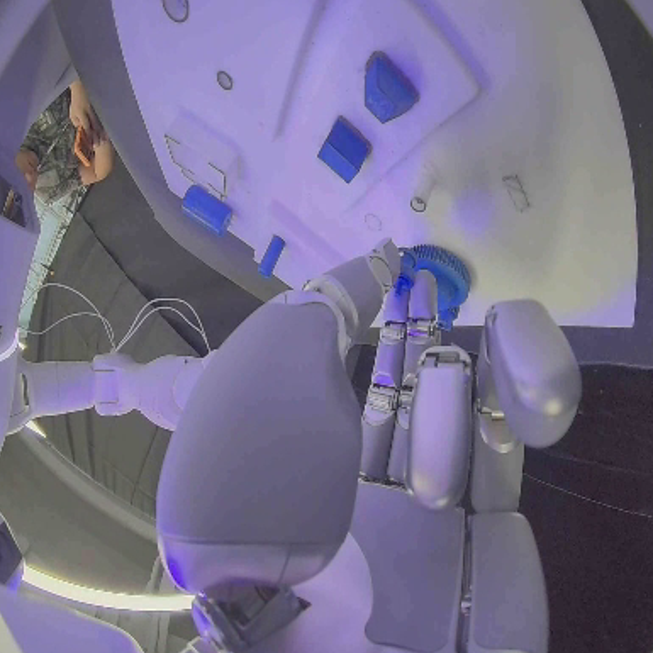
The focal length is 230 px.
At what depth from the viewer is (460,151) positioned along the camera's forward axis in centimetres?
8.9

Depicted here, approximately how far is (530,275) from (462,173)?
0.253 feet

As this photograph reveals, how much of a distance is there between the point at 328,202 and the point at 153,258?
1.019m

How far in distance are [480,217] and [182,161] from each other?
256 mm

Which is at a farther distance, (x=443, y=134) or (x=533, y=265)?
(x=533, y=265)

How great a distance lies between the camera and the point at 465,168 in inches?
3.71

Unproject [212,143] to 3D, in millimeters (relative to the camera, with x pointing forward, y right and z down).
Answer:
(162, -98, -126)

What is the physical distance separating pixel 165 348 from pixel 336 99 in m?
1.415

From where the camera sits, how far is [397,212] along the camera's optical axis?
0.489ft

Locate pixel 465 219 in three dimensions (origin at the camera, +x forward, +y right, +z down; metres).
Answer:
(0.119, 0.083, -0.054)

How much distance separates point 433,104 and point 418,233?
0.086 meters

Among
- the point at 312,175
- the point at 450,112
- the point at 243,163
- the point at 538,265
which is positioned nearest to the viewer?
the point at 450,112

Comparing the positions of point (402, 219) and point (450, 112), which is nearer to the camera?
point (450, 112)

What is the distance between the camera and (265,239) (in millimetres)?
288

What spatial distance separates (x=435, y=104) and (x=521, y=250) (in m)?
0.090

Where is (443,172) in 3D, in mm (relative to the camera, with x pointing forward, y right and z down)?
(104, 62, -68)

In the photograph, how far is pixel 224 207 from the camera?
263 mm

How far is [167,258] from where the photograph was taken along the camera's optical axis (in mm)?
813

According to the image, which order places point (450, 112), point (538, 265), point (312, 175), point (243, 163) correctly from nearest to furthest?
point (450, 112), point (538, 265), point (312, 175), point (243, 163)

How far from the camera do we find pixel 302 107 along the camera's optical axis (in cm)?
11.3

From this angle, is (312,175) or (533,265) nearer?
(533,265)

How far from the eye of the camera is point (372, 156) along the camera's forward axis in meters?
0.113

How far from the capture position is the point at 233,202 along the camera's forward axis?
256 mm
